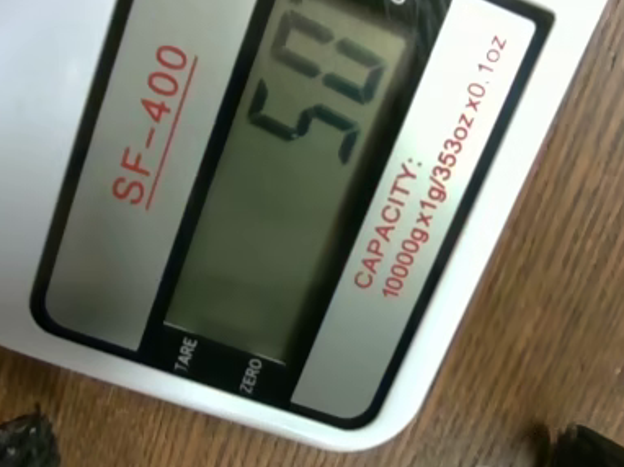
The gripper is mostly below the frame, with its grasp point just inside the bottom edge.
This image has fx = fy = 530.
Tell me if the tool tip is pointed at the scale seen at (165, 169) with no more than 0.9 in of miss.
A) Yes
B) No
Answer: B
